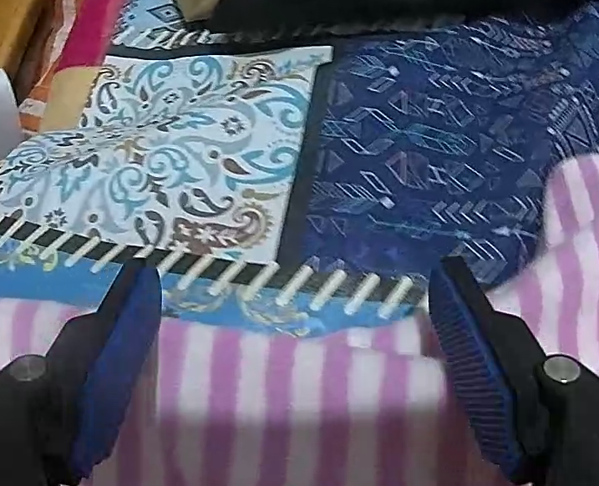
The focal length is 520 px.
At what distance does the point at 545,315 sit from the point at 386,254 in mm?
53

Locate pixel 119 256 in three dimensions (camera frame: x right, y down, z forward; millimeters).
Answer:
(-58, 6, 159)

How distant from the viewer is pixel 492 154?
0.588ft

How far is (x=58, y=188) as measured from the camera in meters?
0.168

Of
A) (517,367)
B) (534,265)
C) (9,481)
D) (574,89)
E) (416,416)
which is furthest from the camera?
(574,89)

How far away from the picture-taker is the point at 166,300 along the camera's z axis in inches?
5.97

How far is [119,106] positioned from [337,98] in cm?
11.4

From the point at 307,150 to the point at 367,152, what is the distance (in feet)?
0.070

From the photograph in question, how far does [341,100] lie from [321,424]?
130 millimetres

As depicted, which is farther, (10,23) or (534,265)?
(10,23)

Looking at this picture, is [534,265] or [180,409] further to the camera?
[534,265]

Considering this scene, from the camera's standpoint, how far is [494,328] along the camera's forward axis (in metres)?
0.092

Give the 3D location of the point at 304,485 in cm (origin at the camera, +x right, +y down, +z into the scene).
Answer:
(0.1, 5.4, 10.5)

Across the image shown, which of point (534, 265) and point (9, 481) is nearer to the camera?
point (9, 481)

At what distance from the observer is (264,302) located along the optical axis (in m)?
0.151

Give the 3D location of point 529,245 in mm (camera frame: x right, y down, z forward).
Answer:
(75, 3, 158)

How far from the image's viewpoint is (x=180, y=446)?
4.30 inches

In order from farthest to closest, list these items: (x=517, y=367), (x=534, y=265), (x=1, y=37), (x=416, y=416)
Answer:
1. (x=1, y=37)
2. (x=534, y=265)
3. (x=416, y=416)
4. (x=517, y=367)

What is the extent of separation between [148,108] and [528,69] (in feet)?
0.595

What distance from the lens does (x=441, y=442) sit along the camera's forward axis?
100mm

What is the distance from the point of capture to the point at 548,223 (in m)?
0.155

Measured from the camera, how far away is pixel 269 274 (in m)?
0.155

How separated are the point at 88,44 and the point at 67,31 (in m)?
0.162
